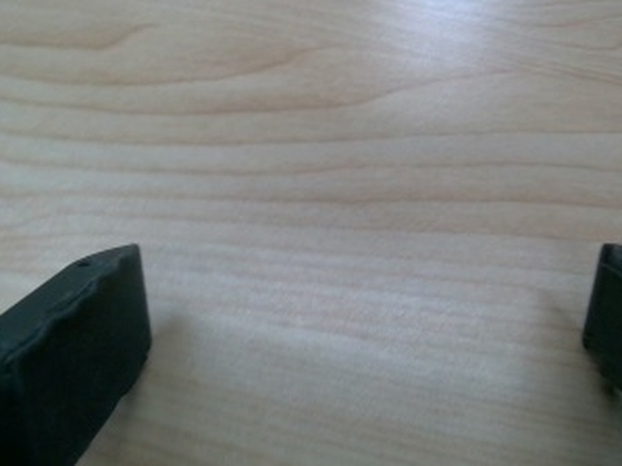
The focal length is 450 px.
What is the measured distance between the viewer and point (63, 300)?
6.6 cm

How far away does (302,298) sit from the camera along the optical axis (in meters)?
0.102

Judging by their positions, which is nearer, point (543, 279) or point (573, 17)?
point (543, 279)

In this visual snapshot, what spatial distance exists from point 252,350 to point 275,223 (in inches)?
1.21

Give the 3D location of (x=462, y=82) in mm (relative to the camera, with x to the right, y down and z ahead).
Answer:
(44, -44, 129)

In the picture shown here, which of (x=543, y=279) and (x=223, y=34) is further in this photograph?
(x=223, y=34)

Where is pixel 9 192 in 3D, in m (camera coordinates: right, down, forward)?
(-0.076, -0.010, 0.117)

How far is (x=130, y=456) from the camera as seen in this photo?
0.089 m

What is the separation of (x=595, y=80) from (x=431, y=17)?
5.2 centimetres

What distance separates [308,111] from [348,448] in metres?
0.085

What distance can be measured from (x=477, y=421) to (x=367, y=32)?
11.3 cm

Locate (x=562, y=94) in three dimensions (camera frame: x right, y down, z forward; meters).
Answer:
(0.072, -0.039, 0.125)

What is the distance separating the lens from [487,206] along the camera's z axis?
110 millimetres

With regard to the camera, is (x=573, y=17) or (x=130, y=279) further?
(x=573, y=17)

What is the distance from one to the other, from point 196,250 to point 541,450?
3.33 inches

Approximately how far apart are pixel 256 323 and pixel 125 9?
0.374ft

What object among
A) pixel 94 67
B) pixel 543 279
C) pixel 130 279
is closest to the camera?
pixel 130 279

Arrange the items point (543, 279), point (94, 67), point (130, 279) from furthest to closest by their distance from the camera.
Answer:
1. point (94, 67)
2. point (543, 279)
3. point (130, 279)

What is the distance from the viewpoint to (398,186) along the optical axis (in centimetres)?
11.4

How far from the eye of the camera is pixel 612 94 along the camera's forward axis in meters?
0.125

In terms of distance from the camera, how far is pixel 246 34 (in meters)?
0.140

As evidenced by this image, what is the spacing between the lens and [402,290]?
0.102 m

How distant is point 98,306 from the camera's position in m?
0.071
